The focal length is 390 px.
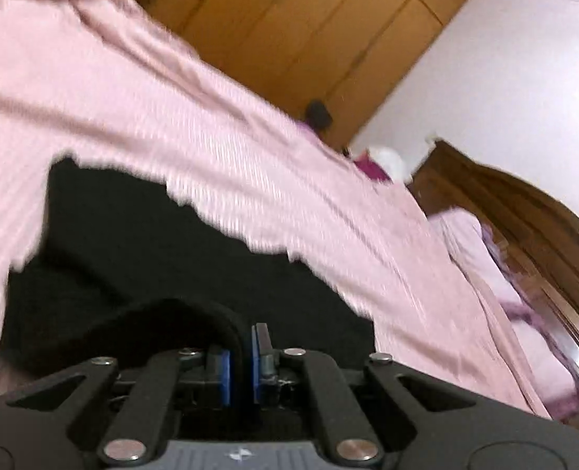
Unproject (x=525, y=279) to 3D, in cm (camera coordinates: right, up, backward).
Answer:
(98.8, -17.4, -141.6)

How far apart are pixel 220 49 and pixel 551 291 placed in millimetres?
2522

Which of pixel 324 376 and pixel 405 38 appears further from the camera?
pixel 405 38

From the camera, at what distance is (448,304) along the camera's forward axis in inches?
43.49

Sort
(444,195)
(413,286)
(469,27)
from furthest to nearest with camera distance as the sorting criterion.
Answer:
(469,27)
(444,195)
(413,286)

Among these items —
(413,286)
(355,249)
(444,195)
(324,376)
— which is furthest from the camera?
(444,195)

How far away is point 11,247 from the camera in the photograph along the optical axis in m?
0.25

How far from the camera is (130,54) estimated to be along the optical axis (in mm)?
878

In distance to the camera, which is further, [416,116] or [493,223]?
[416,116]

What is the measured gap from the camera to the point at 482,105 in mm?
2245

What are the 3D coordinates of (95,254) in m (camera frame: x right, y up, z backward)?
(-0.155, -0.016, -0.289)

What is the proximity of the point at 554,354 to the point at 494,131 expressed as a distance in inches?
57.61

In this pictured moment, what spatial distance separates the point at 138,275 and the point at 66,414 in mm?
278

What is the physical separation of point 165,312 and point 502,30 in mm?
3090

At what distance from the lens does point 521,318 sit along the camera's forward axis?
1256mm

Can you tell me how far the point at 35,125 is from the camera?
1.263 feet

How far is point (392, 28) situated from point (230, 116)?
92.71 inches

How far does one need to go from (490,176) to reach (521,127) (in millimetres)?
424

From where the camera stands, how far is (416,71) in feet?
9.53

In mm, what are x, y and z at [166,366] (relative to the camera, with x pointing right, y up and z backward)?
(-31, -34, -95)

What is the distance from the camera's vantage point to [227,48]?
101.90 inches

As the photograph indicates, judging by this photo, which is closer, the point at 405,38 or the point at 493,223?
the point at 493,223

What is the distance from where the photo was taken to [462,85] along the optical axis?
8.043 ft
